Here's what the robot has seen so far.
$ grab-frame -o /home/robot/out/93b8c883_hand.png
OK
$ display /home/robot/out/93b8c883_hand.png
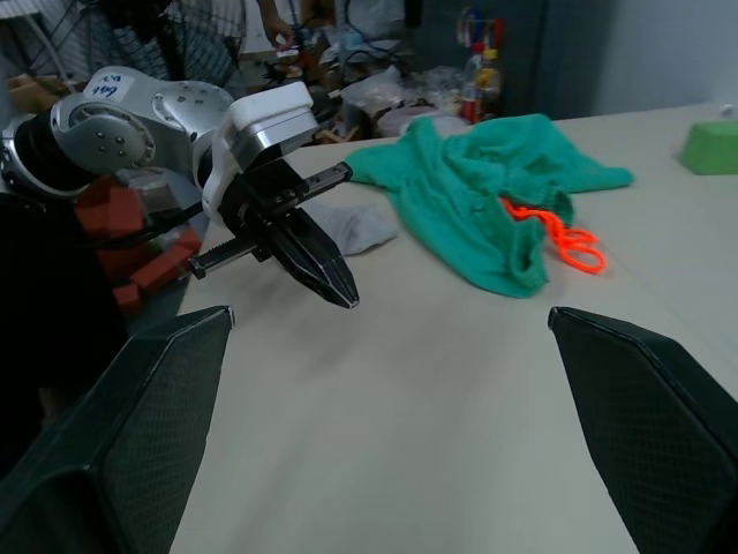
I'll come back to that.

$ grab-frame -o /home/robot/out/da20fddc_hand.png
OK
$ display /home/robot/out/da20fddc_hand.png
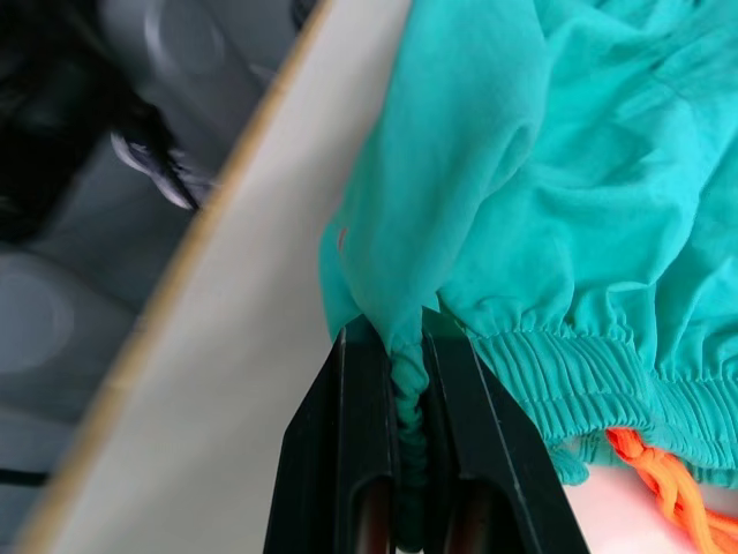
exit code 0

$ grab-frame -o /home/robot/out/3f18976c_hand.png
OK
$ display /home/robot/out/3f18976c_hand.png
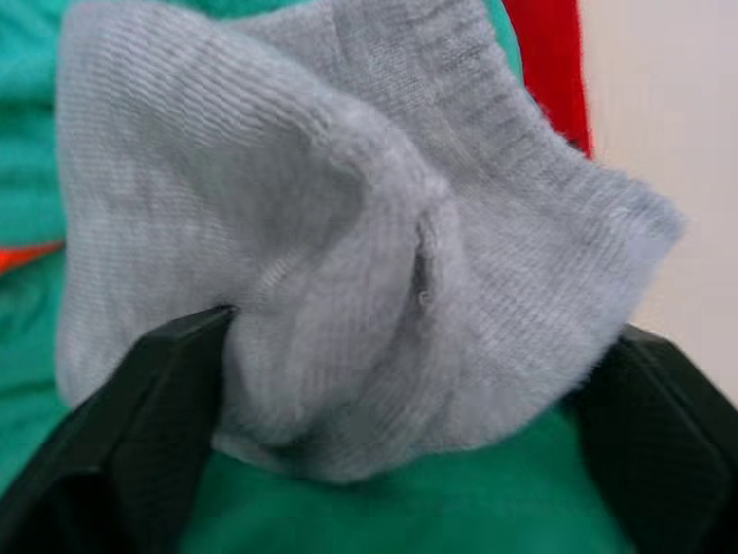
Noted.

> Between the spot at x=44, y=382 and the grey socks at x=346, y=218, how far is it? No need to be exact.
79 millimeters
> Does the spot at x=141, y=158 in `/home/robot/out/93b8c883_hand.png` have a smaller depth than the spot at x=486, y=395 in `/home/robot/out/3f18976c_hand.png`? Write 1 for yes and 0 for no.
0
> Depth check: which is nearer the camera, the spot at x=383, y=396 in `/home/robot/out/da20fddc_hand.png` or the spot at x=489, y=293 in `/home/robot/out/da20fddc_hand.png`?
the spot at x=383, y=396 in `/home/robot/out/da20fddc_hand.png`
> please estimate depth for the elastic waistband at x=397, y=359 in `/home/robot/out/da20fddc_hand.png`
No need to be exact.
70 millimeters
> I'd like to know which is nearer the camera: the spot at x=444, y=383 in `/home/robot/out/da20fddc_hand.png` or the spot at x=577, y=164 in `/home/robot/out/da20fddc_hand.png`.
the spot at x=444, y=383 in `/home/robot/out/da20fddc_hand.png`
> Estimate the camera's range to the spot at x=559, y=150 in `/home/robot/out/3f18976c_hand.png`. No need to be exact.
79 millimeters
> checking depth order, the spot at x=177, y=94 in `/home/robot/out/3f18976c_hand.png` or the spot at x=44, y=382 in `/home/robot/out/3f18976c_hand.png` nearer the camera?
the spot at x=177, y=94 in `/home/robot/out/3f18976c_hand.png`
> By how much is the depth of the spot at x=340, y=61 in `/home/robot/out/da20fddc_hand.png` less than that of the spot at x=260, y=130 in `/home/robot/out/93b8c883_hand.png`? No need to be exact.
35 millimeters
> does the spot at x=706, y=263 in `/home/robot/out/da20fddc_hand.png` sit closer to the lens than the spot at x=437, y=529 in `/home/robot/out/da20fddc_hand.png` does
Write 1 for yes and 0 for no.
0
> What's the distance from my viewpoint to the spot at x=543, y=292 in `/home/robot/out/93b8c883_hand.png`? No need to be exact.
358 millimeters
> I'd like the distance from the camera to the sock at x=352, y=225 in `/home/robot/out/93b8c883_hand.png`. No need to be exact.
446 millimeters
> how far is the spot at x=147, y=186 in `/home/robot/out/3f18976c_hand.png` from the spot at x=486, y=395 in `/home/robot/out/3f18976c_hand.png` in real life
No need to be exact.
72 millimeters
